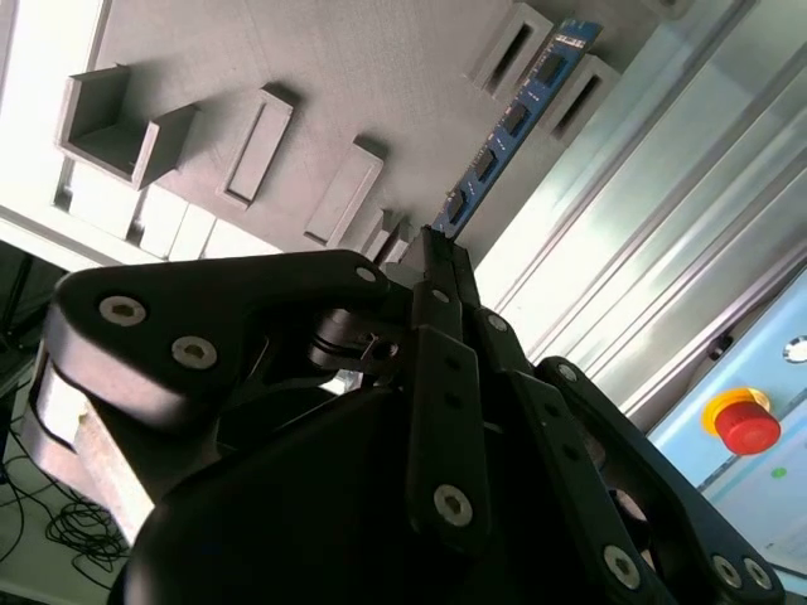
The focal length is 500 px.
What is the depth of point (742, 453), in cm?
27.0
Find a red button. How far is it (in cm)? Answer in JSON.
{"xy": [747, 427], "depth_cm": 26.3}
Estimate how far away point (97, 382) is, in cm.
6.9
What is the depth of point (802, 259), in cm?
27.1
